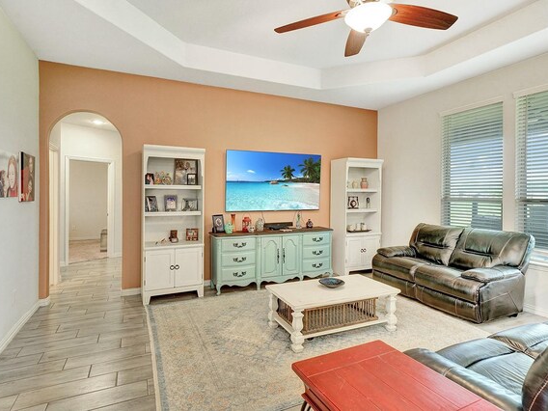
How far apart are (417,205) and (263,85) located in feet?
10.3

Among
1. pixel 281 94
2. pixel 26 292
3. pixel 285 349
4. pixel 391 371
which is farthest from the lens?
pixel 281 94

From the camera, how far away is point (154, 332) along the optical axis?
3147 mm

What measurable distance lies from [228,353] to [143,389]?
703 millimetres

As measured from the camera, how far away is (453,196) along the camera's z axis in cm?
467

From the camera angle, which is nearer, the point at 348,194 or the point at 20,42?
the point at 20,42

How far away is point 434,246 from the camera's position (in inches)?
170

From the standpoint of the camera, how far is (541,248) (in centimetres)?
363

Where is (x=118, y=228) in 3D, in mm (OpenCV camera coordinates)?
(-3437, 501, 7096)

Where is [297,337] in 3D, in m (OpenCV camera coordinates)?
(0.21, 1.15, 2.77)

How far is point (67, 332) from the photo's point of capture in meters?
3.17

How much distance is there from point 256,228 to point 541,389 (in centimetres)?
403

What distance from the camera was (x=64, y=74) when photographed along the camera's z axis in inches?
156

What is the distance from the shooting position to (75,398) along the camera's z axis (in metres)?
2.16

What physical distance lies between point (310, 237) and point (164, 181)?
226 cm

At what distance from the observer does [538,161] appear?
3623 mm

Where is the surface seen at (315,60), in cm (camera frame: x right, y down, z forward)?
(59, -205, 447)

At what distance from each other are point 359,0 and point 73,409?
339 centimetres

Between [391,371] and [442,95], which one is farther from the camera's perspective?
[442,95]

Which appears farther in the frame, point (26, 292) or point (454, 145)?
point (454, 145)

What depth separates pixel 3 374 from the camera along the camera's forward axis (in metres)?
2.44

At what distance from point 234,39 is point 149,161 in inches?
76.9

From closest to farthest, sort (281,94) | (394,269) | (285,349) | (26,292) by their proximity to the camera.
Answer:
(285,349)
(26,292)
(394,269)
(281,94)
